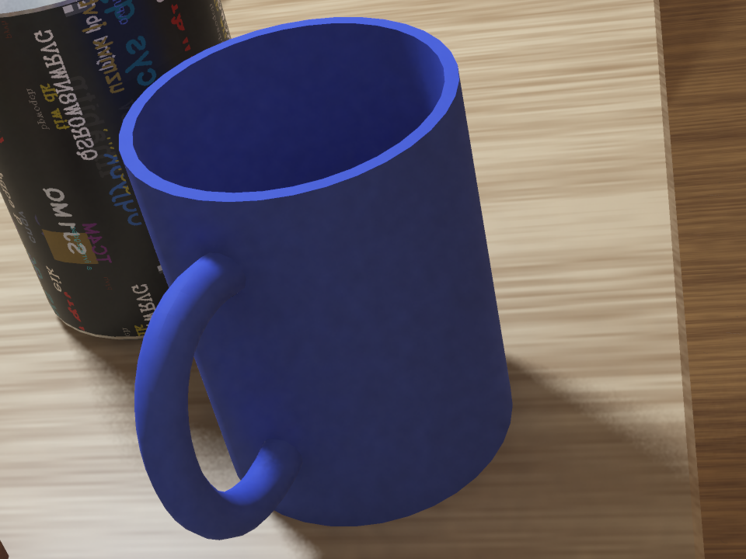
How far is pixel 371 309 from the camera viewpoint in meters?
0.259

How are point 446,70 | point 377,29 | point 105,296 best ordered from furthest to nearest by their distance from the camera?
point 105,296
point 377,29
point 446,70

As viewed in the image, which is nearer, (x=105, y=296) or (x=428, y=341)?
(x=428, y=341)

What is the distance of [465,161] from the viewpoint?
266 mm

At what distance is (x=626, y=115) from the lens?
0.412 m

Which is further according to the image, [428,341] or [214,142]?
[214,142]

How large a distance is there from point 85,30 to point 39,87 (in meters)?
0.019

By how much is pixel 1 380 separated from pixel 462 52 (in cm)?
20.4

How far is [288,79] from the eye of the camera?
11.92 inches

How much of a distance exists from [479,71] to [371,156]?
0.150 metres

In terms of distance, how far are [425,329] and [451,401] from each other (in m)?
0.023

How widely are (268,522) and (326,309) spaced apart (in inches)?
2.78

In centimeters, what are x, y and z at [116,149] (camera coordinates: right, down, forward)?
(-6.5, -3.3, 32.3)

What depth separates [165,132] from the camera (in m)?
0.288

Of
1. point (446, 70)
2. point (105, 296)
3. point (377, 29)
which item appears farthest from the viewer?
point (105, 296)

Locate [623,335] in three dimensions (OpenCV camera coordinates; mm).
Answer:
(65, 15, 330)

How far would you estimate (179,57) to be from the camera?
322 millimetres

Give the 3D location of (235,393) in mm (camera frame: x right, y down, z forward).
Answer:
(-30, 25, 281)

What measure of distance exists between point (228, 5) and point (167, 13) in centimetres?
22.5

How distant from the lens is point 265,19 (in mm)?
517

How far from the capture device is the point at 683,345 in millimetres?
325

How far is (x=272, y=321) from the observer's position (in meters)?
0.260
